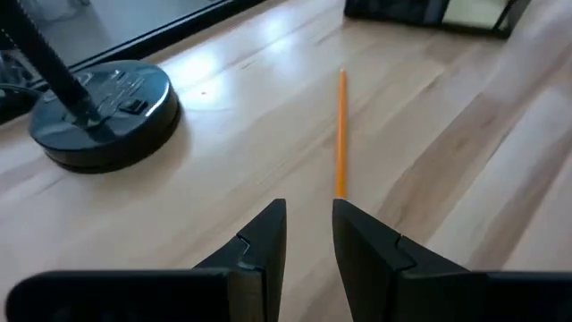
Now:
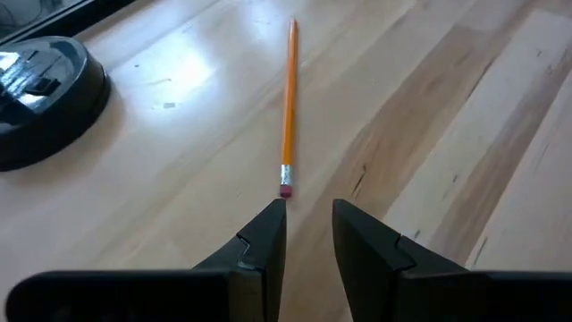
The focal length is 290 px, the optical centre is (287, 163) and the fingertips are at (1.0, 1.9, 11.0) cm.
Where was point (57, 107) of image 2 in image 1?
[143, 127]
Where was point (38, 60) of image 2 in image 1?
[126, 82]
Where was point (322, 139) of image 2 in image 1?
[368, 180]
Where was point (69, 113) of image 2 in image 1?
[150, 132]
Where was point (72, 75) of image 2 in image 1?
[157, 100]
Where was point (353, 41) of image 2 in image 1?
[394, 96]
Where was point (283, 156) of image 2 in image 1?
[336, 191]
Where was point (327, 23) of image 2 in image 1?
[371, 77]
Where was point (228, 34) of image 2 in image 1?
[285, 74]
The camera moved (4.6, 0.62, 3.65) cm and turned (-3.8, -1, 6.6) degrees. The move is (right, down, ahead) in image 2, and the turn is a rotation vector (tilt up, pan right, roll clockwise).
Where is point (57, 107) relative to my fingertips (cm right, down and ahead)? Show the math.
Match in image 1: (143, 127)
Lens distortion: small
Without the rotation = (143, 127) rotated by (3.8, 1, -6.6) degrees = (144, 124)
Disparity in x = 144 - 57 = 87 px
Pixels from centre = 144 - 287 = -143 px
Depth = (focal length * move right - pixels from centre * move ahead) / disparity = (290 * 4.6 - (-143) * 3.65) / 87 = (1334 - (-521.95)) / 87 = 1855.95 / 87 = 21.3 cm
Right of the camera ≈ -17.2 cm
Down from the camera ≈ -4.1 cm
Offset = (right, down, depth) - fingertips = (-17.2, -4.1, 21.3) - (1.0, 1.9, 11.0) = (-18.2, -6.0, 10.3) cm
Is that point where the fingertips would close? no
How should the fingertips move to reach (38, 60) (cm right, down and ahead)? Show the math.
Match in image 1: (126, 82)
Lens distortion: small
Without the rotation = (126, 82) rotated by (3.8, 1, -6.6) degrees = (120, 81)
Disparity in x = 120 - 38 = 82 px
Pixels from centre = 120 - 287 = -167 px
Depth = (focal length * move right - pixels from centre * move ahead) / disparity = (290 * 4.6 - (-167) * 3.65) / 82 = (1334 - (-609.55)) / 82 = 1943.55 / 82 = 23.7 cm
Right of the camera ≈ -20.6 cm
Down from the camera ≈ -8.5 cm
Offset = (right, down, depth) - fingertips = (-20.6, -8.5, 23.7) - (1.0, 1.9, 11.0) = (-21.6, -10.4, 12.7) cm
Is that point where the fingertips would close? no
